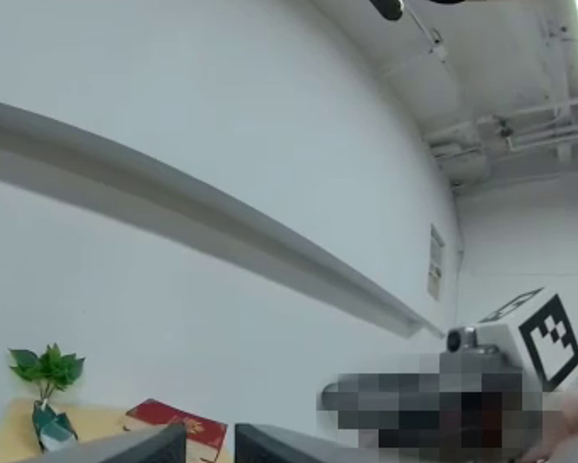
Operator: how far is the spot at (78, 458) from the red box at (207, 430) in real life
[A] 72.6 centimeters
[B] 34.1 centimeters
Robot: A
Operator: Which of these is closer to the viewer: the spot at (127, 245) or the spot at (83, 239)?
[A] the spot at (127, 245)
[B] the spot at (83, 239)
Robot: B
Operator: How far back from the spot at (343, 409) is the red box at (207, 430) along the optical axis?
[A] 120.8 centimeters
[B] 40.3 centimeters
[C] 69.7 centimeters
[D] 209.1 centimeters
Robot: B
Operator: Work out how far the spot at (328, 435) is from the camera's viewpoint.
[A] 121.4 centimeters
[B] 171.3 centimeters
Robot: A
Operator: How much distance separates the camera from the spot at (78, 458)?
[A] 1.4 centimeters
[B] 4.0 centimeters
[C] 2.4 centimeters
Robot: B
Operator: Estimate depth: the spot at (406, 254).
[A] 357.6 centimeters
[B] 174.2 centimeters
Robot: B
